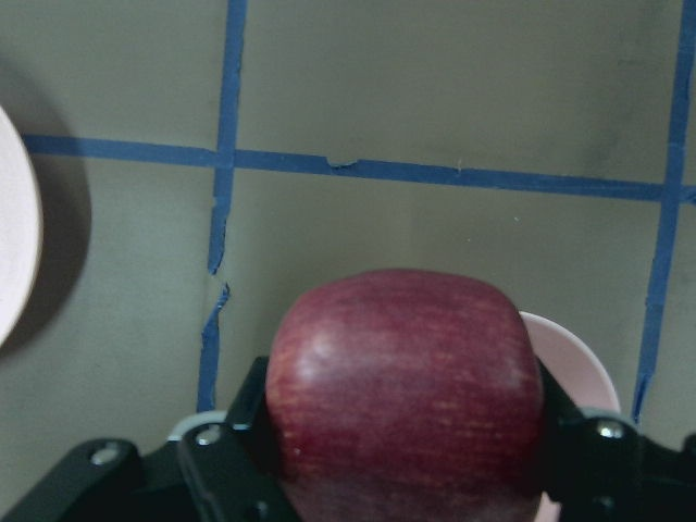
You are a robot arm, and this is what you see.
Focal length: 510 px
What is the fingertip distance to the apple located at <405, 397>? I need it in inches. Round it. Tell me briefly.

The Euclidean distance from the gripper fingertips to the apple located at <405, 397> is 2 in.

